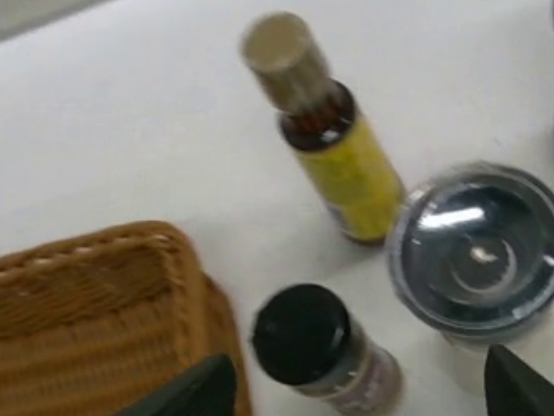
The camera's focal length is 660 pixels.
Input: In this picture, how far from the camera is pixel x=516, y=81?
(A) 78.0 centimetres (B) 38.4 centimetres
Output: (B) 38.4 centimetres
Input: How far back from the lens is pixel x=224, y=104?
(A) 46.3 centimetres (B) 24.4 centimetres
Output: (A) 46.3 centimetres
Input: Please identify which of pixel x=17, y=99 and pixel x=494, y=259 is nearest the camera.
(A) pixel x=494, y=259 (B) pixel x=17, y=99
Output: (A) pixel x=494, y=259
Input: depth of pixel x=147, y=386
(A) 37.9 centimetres (B) 78.5 centimetres (C) 54.5 centimetres
Output: (A) 37.9 centimetres
